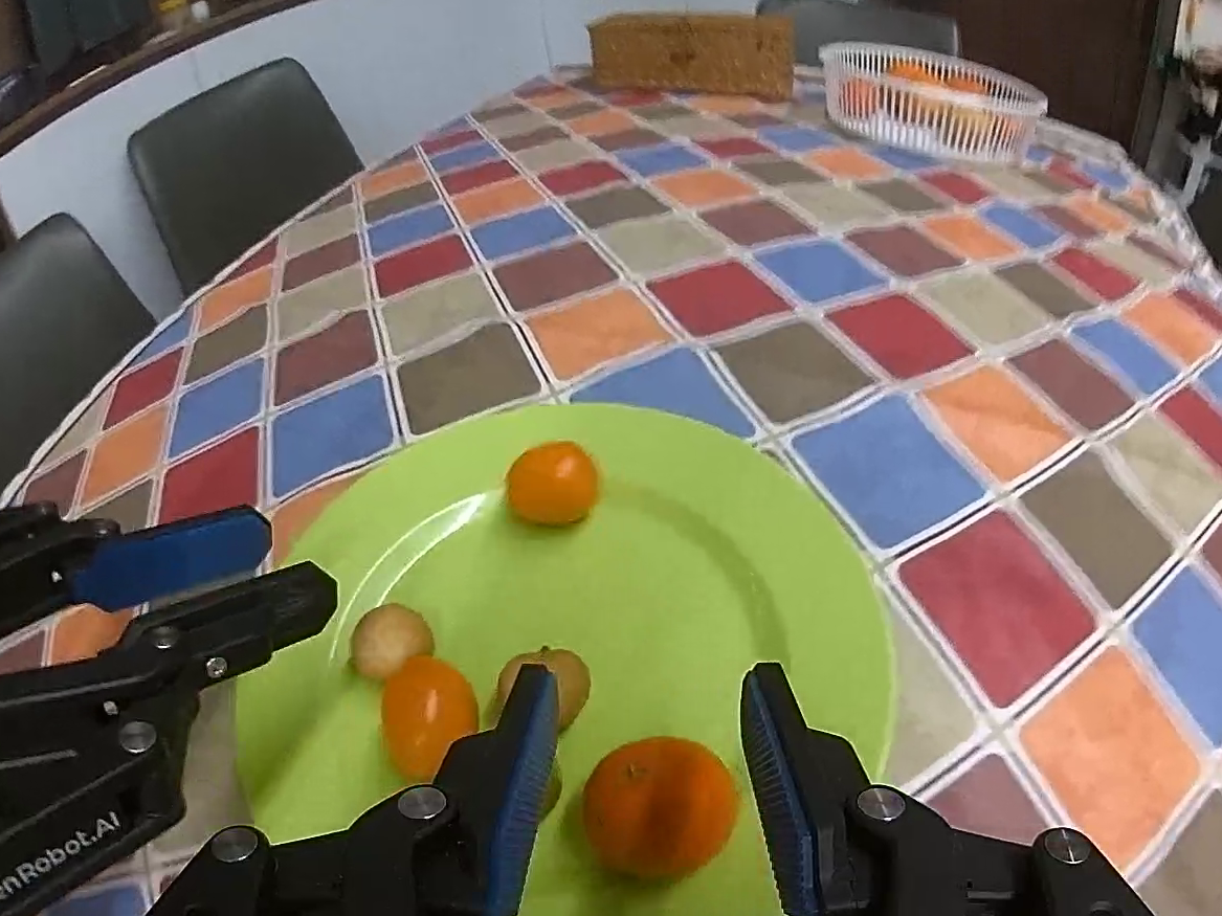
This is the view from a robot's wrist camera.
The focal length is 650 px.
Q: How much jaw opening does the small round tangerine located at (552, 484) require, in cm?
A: 3.5
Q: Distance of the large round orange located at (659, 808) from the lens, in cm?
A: 14.7
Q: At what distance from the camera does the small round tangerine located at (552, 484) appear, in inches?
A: 9.2
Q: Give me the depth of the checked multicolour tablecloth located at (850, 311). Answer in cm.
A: 34.4
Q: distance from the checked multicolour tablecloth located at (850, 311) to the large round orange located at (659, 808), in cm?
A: 29.3
